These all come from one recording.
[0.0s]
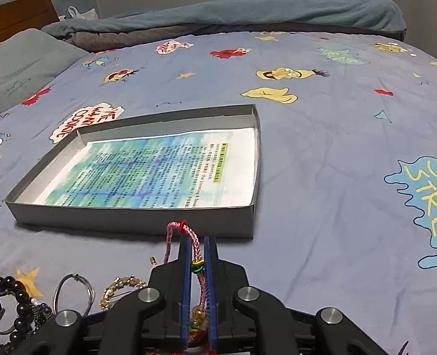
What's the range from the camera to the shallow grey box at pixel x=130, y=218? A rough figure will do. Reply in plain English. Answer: From where the picture was taken, the shallow grey box at pixel x=130, y=218 is about 21cm away.
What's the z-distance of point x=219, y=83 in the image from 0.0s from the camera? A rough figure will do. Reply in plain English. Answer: The estimated depth of point x=219, y=83 in the image from 0.0s from the camera is 52cm.
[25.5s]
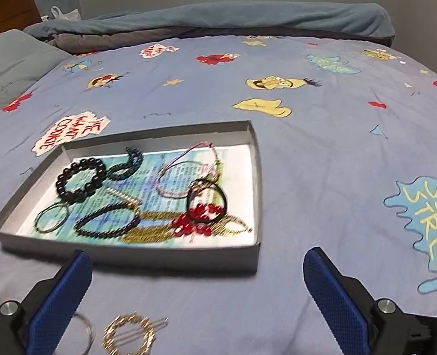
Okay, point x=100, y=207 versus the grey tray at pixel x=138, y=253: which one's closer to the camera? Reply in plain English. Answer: The nearer to the camera, of point x=100, y=207 and the grey tray at pixel x=138, y=253, is the grey tray at pixel x=138, y=253.
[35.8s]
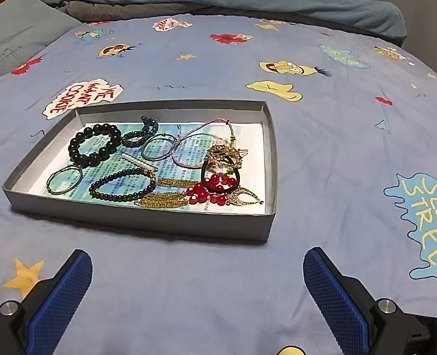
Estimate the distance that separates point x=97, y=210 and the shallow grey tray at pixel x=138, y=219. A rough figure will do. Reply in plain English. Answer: The actual distance between point x=97, y=210 and the shallow grey tray at pixel x=138, y=219 is close to 4cm.
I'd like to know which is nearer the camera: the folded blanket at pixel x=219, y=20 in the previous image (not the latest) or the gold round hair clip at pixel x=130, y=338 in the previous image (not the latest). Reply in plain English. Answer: Of the folded blanket at pixel x=219, y=20 in the previous image (not the latest) and the gold round hair clip at pixel x=130, y=338 in the previous image (not the latest), the shallower in depth is the gold round hair clip.
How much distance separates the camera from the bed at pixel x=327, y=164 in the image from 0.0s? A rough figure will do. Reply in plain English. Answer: The distance from the camera to the bed at pixel x=327, y=164 in the image from 0.0s is 27cm.
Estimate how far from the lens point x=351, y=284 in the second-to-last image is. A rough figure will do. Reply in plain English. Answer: Looking through the camera, point x=351, y=284 in the second-to-last image is about 8cm away.
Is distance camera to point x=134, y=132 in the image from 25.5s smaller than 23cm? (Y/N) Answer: N
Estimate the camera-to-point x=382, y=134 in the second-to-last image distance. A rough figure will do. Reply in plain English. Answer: From the lens, point x=382, y=134 in the second-to-last image is about 34cm away.
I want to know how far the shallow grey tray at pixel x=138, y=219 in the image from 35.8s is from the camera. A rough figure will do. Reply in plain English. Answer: From where the picture was taken, the shallow grey tray at pixel x=138, y=219 in the image from 35.8s is about 21cm away.
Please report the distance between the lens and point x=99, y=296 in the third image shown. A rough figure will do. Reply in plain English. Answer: Point x=99, y=296 in the third image shown sits 18cm from the camera.
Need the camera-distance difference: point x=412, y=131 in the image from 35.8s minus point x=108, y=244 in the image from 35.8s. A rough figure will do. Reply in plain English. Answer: The range offset of point x=412, y=131 in the image from 35.8s beyond point x=108, y=244 in the image from 35.8s is 14cm.
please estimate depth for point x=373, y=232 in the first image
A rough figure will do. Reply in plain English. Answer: Point x=373, y=232 in the first image sits 19cm from the camera.
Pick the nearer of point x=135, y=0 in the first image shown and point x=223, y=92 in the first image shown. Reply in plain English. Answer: Between point x=135, y=0 in the first image shown and point x=223, y=92 in the first image shown, the one closer to the camera is point x=223, y=92 in the first image shown.
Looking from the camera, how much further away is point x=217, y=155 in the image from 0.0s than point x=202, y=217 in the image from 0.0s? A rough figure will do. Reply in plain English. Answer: The distance from the camera to point x=217, y=155 in the image from 0.0s exceeds that to point x=202, y=217 in the image from 0.0s by 11cm.
